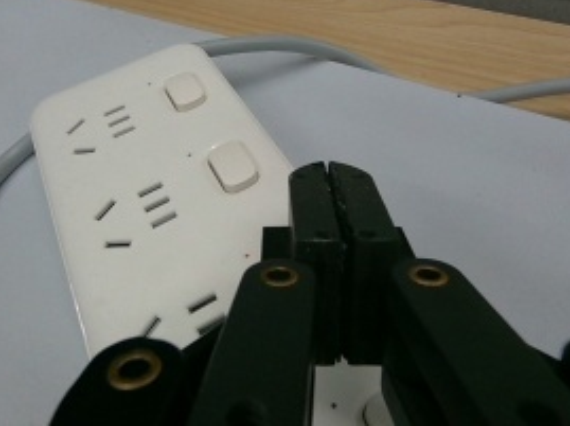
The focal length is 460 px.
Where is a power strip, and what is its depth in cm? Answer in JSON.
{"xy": [164, 166], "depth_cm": 14.3}
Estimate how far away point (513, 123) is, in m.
0.177
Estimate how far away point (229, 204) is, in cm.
13.2
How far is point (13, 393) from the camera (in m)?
0.133
